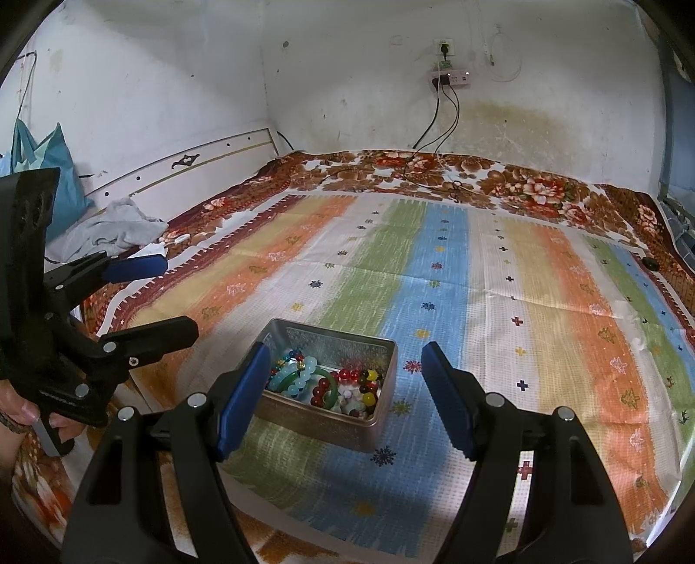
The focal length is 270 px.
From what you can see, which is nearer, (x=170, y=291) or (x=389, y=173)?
(x=170, y=291)

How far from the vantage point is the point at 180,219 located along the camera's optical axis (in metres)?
0.825

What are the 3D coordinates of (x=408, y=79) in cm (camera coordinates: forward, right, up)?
(93.9, 27.8, 92.0)

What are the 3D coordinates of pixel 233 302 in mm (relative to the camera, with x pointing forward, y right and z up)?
(427, -195, -37)

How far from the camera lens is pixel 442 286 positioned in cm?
43.3

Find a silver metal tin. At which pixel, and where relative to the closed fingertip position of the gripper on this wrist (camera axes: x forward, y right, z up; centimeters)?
[324,423], offset (7.5, -2.1, -8.5)

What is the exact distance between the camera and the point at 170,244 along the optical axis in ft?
2.039

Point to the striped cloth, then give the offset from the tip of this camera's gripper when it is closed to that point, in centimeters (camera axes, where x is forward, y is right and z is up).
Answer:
(469, 269), offset (34.1, 23.0, 5.9)

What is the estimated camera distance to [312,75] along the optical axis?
3.579 feet

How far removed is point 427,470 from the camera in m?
0.195

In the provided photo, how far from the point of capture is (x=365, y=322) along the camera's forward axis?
0.383 metres

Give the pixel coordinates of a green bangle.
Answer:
[333, 393]

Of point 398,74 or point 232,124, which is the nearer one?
point 398,74

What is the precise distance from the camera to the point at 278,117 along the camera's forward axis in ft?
4.281

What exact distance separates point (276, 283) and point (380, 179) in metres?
0.707

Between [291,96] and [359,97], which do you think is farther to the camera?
[291,96]

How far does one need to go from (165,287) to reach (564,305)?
0.782 m

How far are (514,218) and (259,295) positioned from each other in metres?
0.728

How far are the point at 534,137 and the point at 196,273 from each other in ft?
4.409

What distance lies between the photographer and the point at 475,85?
0.824 metres
